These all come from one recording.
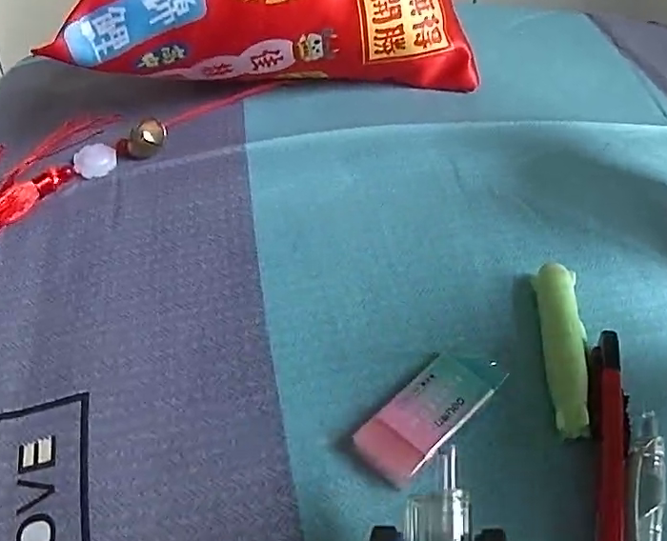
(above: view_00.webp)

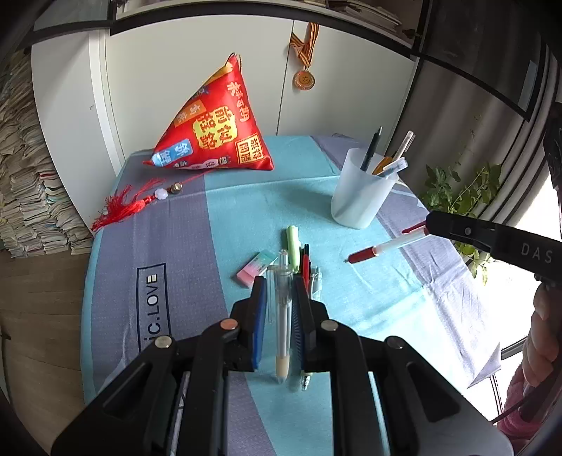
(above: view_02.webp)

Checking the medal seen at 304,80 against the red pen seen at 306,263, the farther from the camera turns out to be the medal.
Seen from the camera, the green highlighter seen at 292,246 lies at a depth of twenty-six centimetres.
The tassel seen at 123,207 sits twenty-six centimetres from the camera.
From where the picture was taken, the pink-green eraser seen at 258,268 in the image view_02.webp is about twenty-three centimetres away.
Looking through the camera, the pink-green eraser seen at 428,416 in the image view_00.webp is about sixteen centimetres away.
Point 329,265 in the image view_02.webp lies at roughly twenty-six centimetres from the camera.
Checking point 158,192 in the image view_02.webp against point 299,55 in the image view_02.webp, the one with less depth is point 158,192 in the image view_02.webp.
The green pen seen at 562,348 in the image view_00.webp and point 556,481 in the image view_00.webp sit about four centimetres from each other.
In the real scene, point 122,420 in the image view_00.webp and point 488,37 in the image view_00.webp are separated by thirty-two centimetres, point to point.
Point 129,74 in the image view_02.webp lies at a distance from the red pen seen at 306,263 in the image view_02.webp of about sixty-four centimetres.
